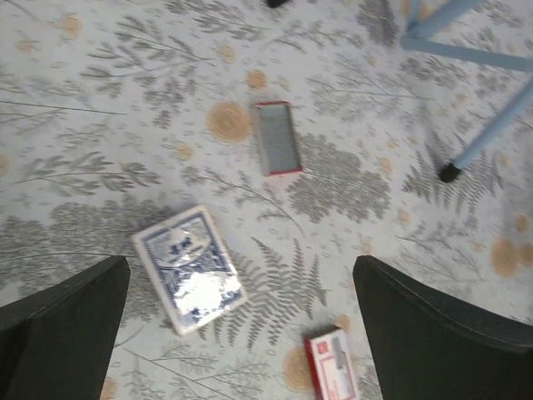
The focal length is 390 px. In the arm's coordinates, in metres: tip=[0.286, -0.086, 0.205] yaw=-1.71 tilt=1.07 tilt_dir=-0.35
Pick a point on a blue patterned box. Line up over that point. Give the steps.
Blue patterned box: pixel (181, 248)
Spot straight below the gripper: (168, 266)
Error right in the image ≈ 0.010 m
Error up in the image ≈ 0.015 m
Image right, in the arm's axes = (cos(yaw), sin(yaw)) = (cos(-1.71), sin(-1.71)) = (-0.139, -0.990)
Image up, in the arm's axes = (-sin(yaw), cos(yaw)) = (0.990, -0.139)
Move = error right × image right + error up × image up = 0.010 × (-0.139, -0.990) + 0.015 × (0.990, -0.139) = (0.013, -0.012) m
Target = tip + move = (0.286, -0.086) + (0.013, -0.012) = (0.299, -0.098) m
Distance to move = √(0.013² + (-0.012)²) = 0.018 m
Lined up before the move (within 0.02 m)? 0.018 < 0.02, so yes
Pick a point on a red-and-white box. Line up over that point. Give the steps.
Red-and-white box: pixel (328, 350)
Spot straight below the gripper: (168, 266)
Error right in the image ≈ 0.147 m
Error up in the image ≈ -0.074 m
Image right, in the arm's axes = (cos(yaw), sin(yaw)) = (cos(-1.71), sin(-1.71)) = (-0.139, -0.990)
Image up, in the arm's axes = (-sin(yaw), cos(yaw)) = (0.990, -0.139)
Move = error right × image right + error up × image up = 0.147 × (-0.139, -0.990) + (-0.074) × (0.990, -0.139) = (-0.094, -0.135) m
Target = tip + move = (0.286, -0.086) + (-0.094, -0.135) = (0.192, -0.221) m
Distance to move = √((-0.094)² + (-0.135)²) = 0.165 m
Lined up before the move (within 0.02 m)? 0.165 ≥ 0.02, so no
